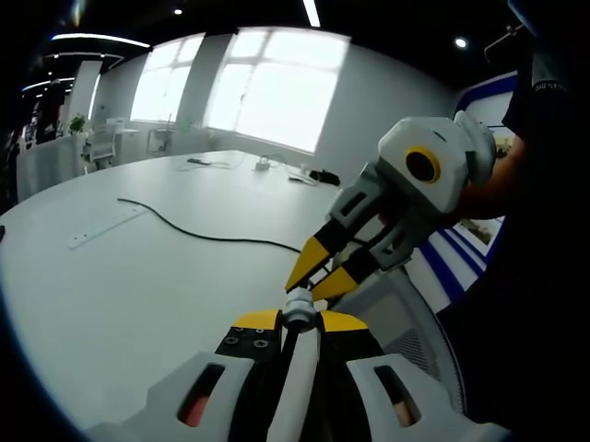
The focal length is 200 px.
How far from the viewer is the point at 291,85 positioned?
2089 millimetres

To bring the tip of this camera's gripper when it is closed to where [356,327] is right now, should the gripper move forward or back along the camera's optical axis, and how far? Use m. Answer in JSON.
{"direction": "back", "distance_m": 0.031}

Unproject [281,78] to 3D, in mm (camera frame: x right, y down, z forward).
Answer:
(-222, -1941, 2082)

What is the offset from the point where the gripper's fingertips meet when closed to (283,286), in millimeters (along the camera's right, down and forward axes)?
(-35, 79, 291)

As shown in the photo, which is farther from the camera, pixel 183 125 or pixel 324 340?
pixel 183 125

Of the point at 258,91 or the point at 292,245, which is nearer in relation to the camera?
the point at 292,245

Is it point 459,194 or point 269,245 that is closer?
point 459,194

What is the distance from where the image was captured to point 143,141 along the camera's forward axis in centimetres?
243.0

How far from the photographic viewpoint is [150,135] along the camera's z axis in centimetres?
237.2

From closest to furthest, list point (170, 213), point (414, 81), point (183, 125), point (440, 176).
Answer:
point (440, 176)
point (170, 213)
point (414, 81)
point (183, 125)

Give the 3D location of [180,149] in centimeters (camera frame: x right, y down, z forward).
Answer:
(-105.1, -65.9, 141.8)

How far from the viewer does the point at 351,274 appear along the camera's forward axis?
14.3cm

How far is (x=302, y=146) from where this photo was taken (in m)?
2.355

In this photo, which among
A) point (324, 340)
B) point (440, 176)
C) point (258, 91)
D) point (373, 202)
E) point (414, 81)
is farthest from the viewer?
point (258, 91)

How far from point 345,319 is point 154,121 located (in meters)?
4.368

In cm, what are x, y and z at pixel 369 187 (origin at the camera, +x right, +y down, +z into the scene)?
(6.2, -3.1, 16.0)

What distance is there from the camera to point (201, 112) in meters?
2.443

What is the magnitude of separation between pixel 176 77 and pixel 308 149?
2.949 meters

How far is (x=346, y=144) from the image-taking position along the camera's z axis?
2.162 metres

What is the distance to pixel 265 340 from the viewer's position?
0.075 metres

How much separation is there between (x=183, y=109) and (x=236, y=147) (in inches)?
53.46

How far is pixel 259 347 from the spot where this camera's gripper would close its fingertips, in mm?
51

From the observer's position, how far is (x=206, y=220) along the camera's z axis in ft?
1.807

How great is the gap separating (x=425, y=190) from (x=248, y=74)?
3.062 metres

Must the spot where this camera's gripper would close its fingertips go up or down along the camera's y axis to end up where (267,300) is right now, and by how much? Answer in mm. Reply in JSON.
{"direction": "down", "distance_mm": 92}

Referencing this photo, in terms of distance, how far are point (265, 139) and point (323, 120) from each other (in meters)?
0.806

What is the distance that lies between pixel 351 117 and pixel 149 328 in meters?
2.464
